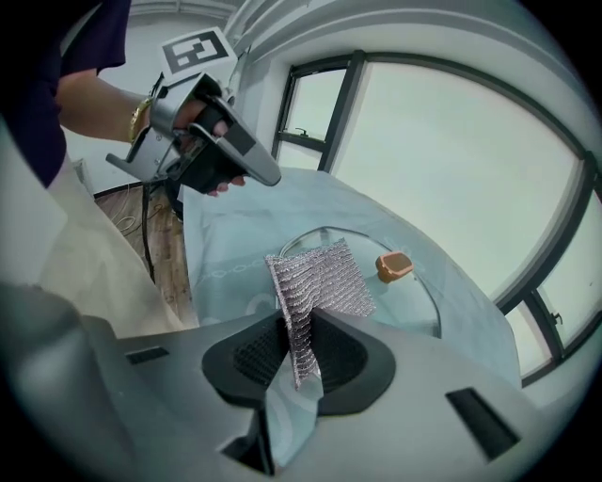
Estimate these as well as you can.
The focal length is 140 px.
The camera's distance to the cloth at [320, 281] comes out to 4.4 inches.
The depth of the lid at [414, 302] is 8.1 inches.
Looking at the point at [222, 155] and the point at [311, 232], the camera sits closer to the point at [222, 155].
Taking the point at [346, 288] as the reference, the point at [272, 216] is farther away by 7.1 inches.
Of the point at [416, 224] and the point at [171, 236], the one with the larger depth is the point at [171, 236].
